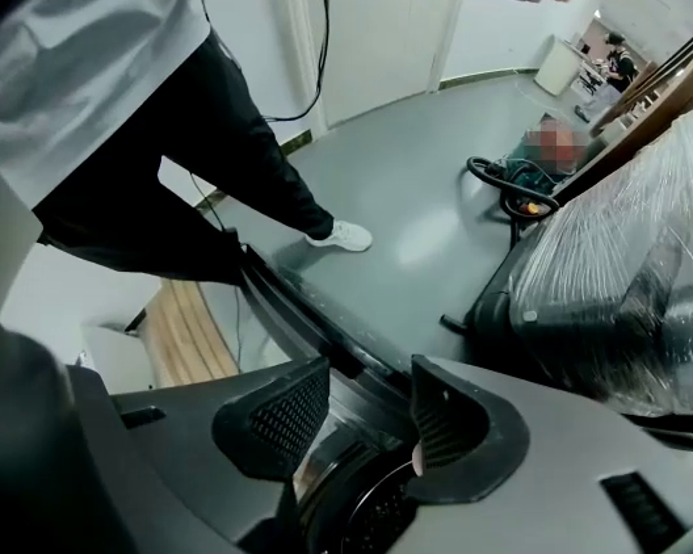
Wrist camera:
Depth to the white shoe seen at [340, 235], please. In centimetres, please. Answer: Roughly 78.3cm.
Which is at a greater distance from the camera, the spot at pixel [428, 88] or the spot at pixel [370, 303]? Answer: The spot at pixel [428, 88].
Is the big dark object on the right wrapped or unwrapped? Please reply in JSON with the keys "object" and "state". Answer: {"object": "big dark object on the right", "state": "wrapped"}
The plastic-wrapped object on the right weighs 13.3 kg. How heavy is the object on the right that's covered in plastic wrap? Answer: The plastic-wrapped object on the right weighs 13.3 kg.
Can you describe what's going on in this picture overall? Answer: A gripper with two dark, textured jaws looks out over an indoor room with a shiny grey-green floor. Someone in black trousers stands close by on the left, while a bulky item covered in clear plastic sits on the right. Farther back there is a dark hose on the floor and another person near some furniture.
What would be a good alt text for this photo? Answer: A gripper's-eye view of a room with a person standing nearby and a plastic-wrapped object on the right.
